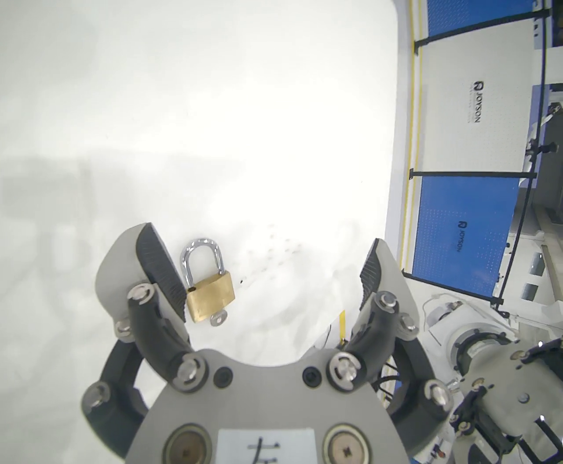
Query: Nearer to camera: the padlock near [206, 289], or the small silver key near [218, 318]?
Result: the padlock
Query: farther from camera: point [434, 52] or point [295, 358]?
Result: point [434, 52]
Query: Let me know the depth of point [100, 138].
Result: 125 mm
